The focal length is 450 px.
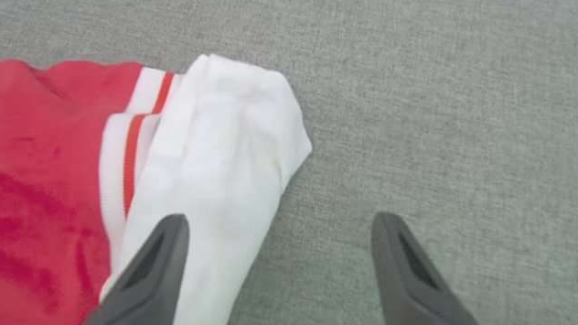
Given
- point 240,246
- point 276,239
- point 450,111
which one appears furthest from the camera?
point 450,111

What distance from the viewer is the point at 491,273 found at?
0.17 meters

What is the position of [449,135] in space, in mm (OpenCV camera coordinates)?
(67, -11, 192)

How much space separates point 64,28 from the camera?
0.21 metres

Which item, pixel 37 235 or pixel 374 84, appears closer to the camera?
pixel 37 235

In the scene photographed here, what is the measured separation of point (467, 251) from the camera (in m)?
0.17

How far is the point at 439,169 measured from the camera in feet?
0.61

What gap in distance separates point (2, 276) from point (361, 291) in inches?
4.87

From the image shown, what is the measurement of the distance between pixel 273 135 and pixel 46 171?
0.265 feet

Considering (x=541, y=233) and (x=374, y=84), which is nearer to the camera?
(x=541, y=233)

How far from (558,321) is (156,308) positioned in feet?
0.48

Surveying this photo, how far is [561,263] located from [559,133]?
0.186 ft

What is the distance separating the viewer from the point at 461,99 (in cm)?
20.0

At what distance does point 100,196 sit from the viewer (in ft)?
0.50

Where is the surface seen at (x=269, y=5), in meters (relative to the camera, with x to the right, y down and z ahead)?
(-0.010, -0.076, 0.218)

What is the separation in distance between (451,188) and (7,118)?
0.17 metres

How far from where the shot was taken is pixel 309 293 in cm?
16.3

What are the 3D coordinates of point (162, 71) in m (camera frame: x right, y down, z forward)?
(-0.053, -0.037, 0.185)

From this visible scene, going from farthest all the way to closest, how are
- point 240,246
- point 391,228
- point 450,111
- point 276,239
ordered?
point 450,111
point 276,239
point 240,246
point 391,228

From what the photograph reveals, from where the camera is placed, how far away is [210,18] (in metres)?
0.21

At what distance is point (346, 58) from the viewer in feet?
0.68

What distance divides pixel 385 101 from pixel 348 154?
31mm
